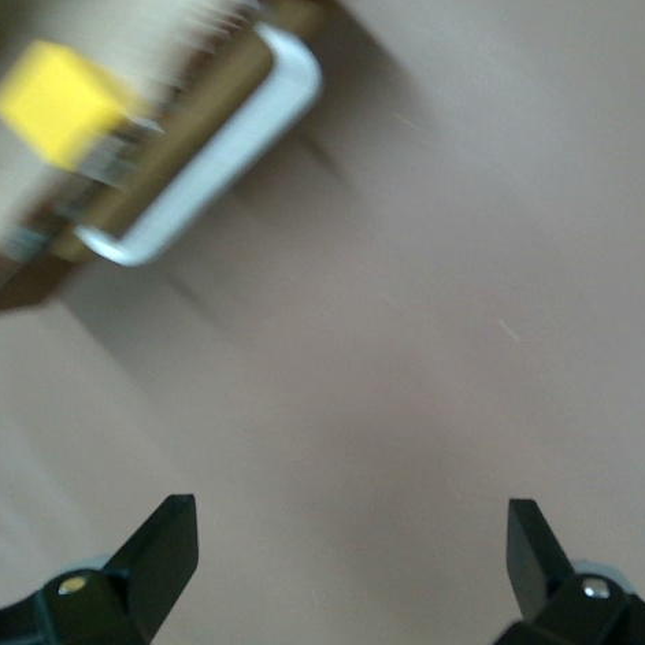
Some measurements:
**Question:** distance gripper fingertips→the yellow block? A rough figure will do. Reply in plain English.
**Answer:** The gap between the jaw tips and the yellow block is about 273mm.

